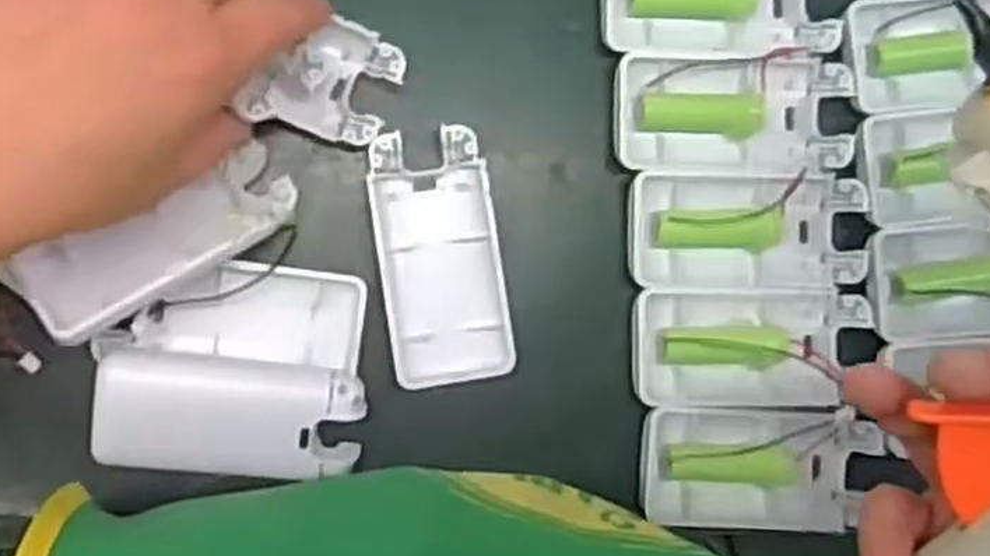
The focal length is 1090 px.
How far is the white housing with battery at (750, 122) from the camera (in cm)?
42.8
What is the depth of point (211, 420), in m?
0.385
